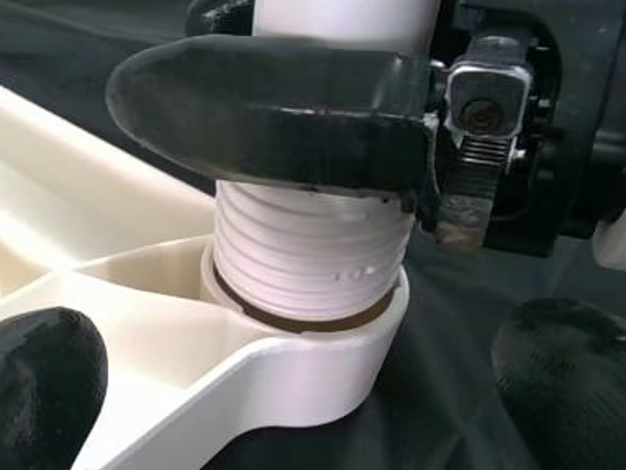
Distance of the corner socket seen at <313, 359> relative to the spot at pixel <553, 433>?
Somewhere around 10.0 centimeters.
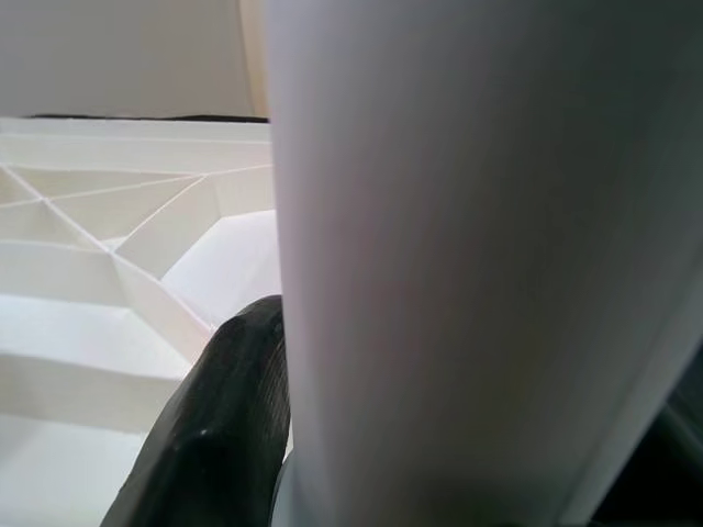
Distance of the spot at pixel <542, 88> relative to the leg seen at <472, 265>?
Somewhere around 1.9 centimeters.
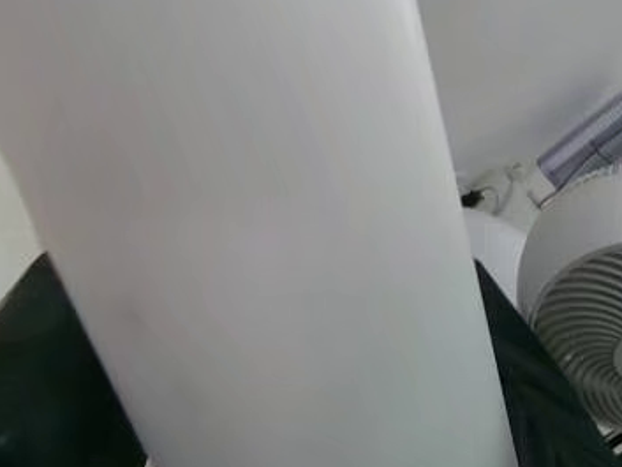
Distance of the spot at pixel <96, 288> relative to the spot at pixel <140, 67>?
Somewhere around 1.8 centimeters.
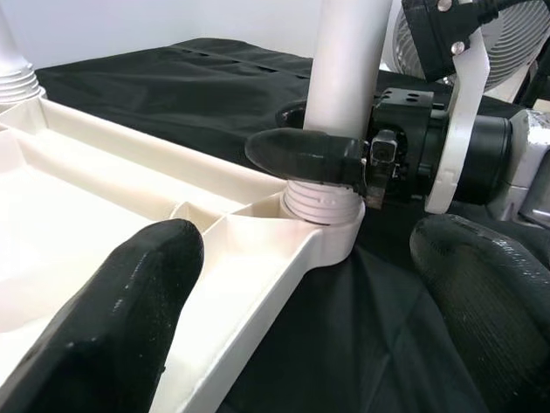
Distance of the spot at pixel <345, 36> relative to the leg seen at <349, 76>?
Somewhere around 2.0 centimeters.
